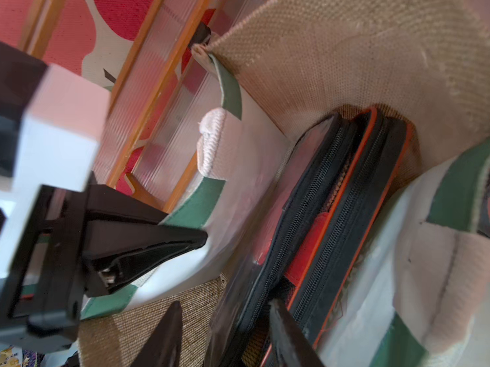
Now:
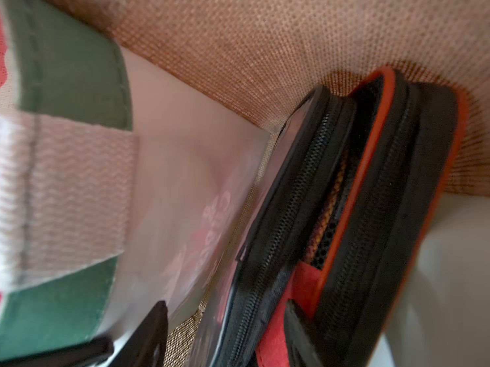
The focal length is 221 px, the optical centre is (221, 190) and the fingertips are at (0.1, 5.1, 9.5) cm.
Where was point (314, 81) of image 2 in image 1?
[328, 107]
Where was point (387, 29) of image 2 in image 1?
[369, 85]
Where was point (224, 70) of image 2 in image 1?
[276, 95]
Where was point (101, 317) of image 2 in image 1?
[209, 216]
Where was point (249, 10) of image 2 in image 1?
[298, 68]
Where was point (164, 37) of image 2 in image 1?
[254, 78]
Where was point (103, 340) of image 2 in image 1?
[204, 232]
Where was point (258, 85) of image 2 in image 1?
[291, 105]
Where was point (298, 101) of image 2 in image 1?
[315, 119]
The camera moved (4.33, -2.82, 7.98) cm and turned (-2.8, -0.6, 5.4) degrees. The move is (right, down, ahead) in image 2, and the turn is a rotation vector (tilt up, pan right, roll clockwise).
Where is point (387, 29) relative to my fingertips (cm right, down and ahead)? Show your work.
Same point in image 1: (369, 85)
Lens distortion: small, but non-square pixels can throw off triangulation
Depth ~ 7.9 cm
Right of the camera ~ 6.0 cm
Down from the camera ~ -5.4 cm
Offset = (right, down, depth) - fingertips = (6.0, -5.4, 7.9) - (0.1, 5.1, 9.5) = (5.9, -10.5, -1.6) cm
Is that point where the fingertips would close? no
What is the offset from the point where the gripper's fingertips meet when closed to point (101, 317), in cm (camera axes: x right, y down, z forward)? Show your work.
Same point in image 1: (209, 216)
Lens distortion: small
Corrected for the turn = (209, 216) rotated by (2.8, 0.6, -5.4) degrees = (213, 206)
Parallax in x = 213 - 101 = 112 px
Pixels from centre = 213 - 221 = -8 px
Depth = (focal length * move right - pixels from centre * move ahead) / parallax = (221 * 4.33 - (-8) * 7.98) / 112 = (956.93 - (-63.84)) / 112 = 1020.77 / 112 = 9.1 cm
Right of the camera ~ -5.0 cm
Down from the camera ~ 4.9 cm
Offset = (right, down, depth) - fingertips = (-5.0, 4.9, 9.1) - (0.1, 5.1, 9.5) = (-5.1, -0.2, -0.4) cm
Is that point where the fingertips would close? no
